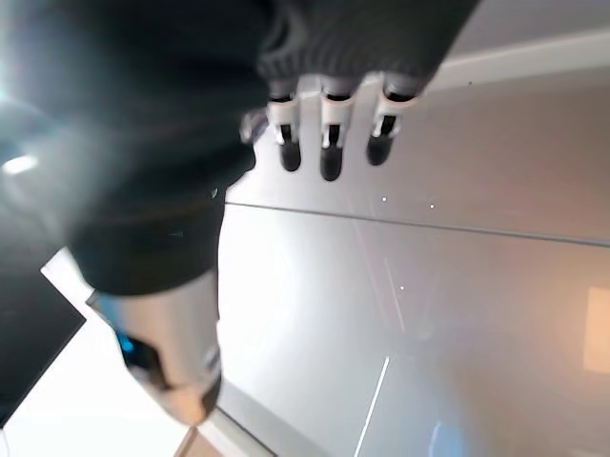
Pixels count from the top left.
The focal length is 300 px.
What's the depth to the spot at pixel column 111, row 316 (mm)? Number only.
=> 67
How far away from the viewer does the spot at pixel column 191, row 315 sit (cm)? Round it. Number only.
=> 7
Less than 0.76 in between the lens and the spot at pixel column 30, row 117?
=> no
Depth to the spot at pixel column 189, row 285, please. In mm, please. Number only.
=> 67
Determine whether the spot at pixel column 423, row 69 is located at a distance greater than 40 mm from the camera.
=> yes
